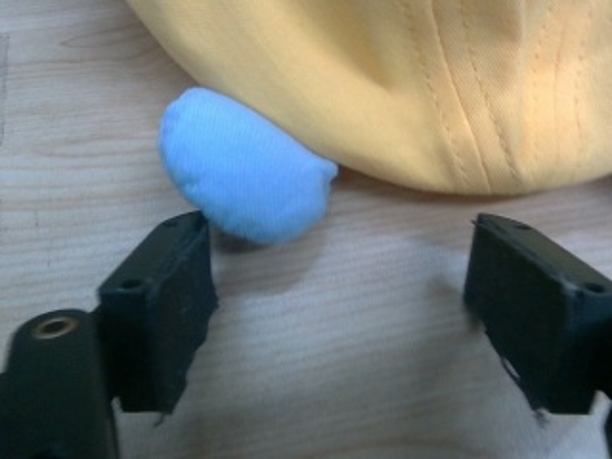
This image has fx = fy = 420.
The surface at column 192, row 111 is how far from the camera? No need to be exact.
93 millimetres
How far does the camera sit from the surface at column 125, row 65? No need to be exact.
140 millimetres
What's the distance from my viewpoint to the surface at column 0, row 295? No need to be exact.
102 millimetres
